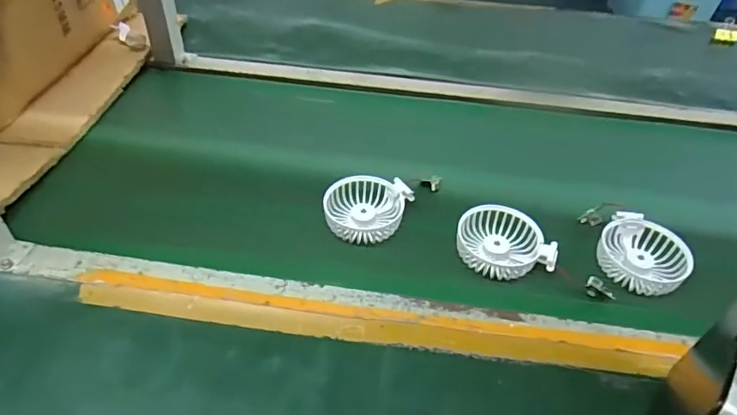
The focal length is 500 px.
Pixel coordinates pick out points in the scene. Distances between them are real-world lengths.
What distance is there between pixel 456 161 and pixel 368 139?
22.7cm

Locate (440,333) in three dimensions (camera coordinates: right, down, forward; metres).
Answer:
(0.068, 0.117, 0.468)

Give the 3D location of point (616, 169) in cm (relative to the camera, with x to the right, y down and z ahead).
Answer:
(52.8, -8.1, 106.5)

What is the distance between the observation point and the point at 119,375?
0.45 meters

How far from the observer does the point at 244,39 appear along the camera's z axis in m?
0.90

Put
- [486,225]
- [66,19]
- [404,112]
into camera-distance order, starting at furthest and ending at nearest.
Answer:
[404,112] > [66,19] > [486,225]

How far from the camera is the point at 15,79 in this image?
66.4 cm

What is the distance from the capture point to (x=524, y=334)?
0.47 m

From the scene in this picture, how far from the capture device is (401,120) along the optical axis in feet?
3.99

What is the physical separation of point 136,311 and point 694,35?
41.47 inches

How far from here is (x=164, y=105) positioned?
80.5 cm

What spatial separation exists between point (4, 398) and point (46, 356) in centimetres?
4.3

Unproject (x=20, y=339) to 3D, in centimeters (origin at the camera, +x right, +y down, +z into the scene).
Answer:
(-32.2, 12.2, 46.2)

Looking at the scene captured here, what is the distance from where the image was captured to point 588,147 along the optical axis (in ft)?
3.58

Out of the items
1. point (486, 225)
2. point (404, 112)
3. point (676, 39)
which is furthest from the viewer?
point (404, 112)

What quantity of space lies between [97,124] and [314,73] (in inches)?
13.05

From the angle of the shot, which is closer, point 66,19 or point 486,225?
point 486,225

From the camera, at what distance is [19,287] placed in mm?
497

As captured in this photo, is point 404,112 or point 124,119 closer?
point 124,119

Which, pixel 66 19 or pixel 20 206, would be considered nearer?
pixel 20 206

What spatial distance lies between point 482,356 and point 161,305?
12.04 inches

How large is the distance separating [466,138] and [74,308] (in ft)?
3.11

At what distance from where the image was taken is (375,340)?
45.9cm
